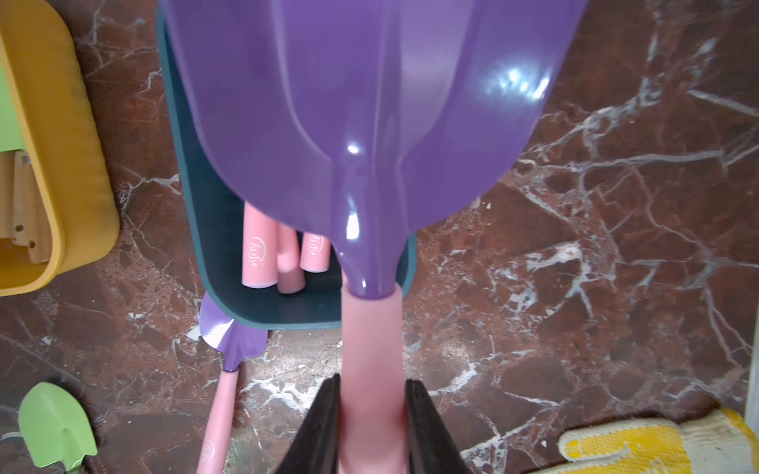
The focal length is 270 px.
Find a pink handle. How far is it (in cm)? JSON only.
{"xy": [372, 395], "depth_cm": 7.4}
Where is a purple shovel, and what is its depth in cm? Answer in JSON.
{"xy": [241, 341], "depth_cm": 28.0}
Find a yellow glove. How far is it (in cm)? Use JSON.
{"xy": [652, 453], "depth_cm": 27.7}
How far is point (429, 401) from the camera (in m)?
0.080
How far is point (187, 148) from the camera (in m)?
0.192
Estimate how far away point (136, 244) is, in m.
0.273
